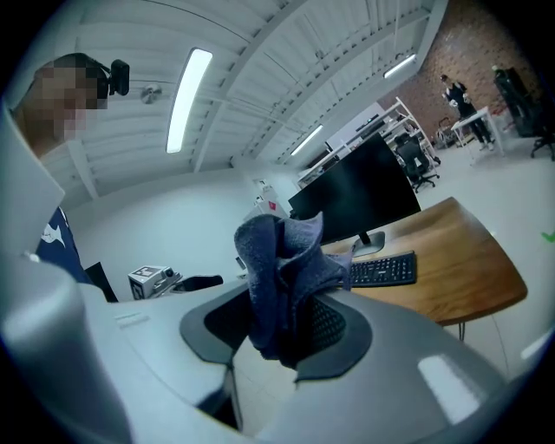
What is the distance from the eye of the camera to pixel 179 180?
6.211 ft

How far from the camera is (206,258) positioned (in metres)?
1.728

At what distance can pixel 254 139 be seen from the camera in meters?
2.700

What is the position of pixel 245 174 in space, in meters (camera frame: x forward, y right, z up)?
(2.865, -0.759, 0.985)

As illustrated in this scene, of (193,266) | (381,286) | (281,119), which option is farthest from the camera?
(281,119)

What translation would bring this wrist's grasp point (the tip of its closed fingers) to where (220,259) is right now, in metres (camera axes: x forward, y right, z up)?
(1.745, -0.884, -0.592)

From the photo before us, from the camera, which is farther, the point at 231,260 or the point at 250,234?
the point at 231,260

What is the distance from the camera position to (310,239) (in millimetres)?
98

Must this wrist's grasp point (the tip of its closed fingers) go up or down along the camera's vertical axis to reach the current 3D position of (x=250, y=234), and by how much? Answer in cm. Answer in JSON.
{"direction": "up", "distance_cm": 4.1}

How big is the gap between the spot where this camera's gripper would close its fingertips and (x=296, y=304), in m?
0.034

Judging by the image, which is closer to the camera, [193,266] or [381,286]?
[381,286]

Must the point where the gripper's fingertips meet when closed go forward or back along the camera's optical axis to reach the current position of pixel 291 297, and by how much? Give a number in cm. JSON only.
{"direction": "back", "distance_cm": 2.4}

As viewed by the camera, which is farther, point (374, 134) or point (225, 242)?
point (225, 242)

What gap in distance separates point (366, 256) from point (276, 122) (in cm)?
305.5

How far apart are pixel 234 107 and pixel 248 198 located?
1697 mm

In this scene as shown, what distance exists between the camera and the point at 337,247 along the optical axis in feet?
2.764

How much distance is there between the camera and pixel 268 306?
0.080 meters

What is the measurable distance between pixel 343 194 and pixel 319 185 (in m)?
0.135

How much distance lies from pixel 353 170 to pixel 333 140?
449.2 cm

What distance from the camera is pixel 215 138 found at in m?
2.000

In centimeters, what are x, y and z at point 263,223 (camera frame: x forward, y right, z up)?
(9.8, -1.2, -0.4)

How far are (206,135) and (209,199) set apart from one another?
1053 millimetres

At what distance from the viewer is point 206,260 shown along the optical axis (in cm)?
171.5

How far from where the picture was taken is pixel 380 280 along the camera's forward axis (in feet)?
1.157

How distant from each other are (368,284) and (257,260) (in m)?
0.483

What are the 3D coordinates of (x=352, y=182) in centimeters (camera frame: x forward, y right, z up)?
(53.7, 33.4, 15.9)

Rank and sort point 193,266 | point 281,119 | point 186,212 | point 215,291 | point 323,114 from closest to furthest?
point 215,291
point 193,266
point 186,212
point 281,119
point 323,114
